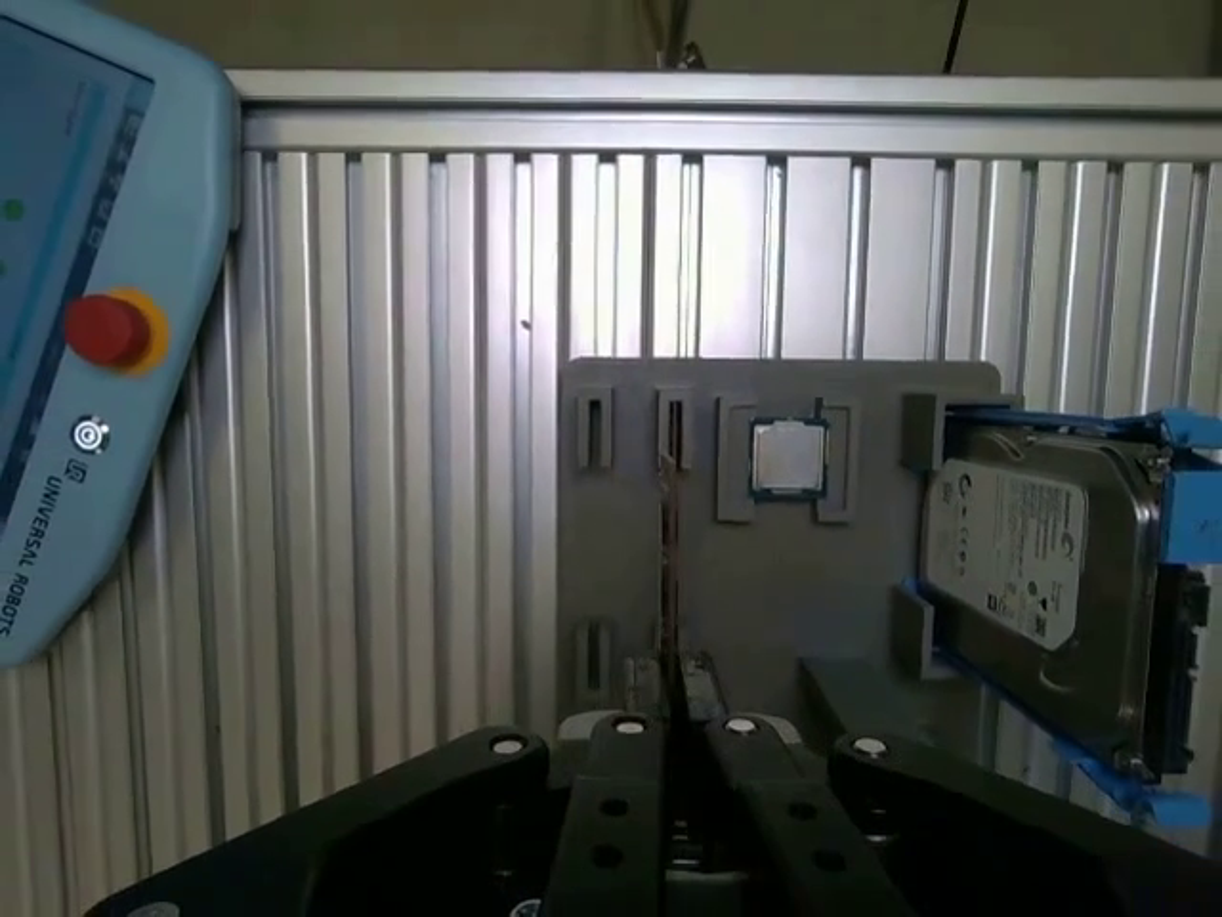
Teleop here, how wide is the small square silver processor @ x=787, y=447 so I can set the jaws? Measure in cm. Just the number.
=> 3.3
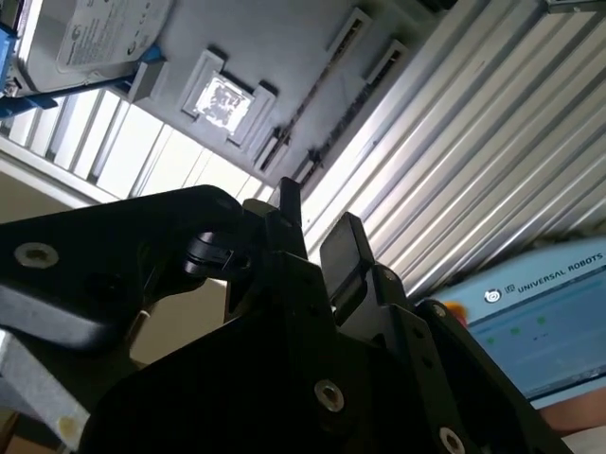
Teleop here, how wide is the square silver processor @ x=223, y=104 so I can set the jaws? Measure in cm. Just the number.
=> 3.7
